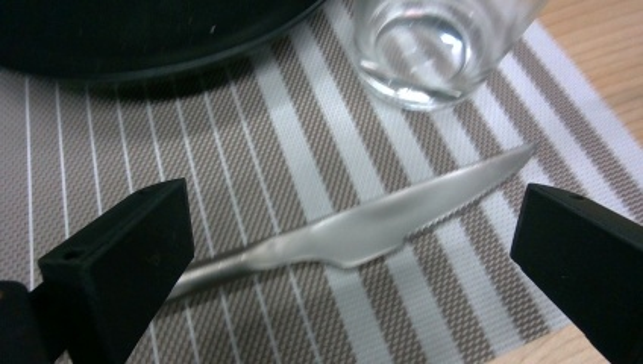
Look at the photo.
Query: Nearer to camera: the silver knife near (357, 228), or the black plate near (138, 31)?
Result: silver knife
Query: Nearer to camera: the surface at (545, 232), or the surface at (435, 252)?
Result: surface at (545, 232)
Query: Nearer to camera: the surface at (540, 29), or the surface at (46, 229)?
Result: surface at (46, 229)
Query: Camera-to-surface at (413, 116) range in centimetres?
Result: 15
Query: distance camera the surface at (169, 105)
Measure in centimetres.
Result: 15
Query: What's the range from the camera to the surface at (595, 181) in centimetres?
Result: 14
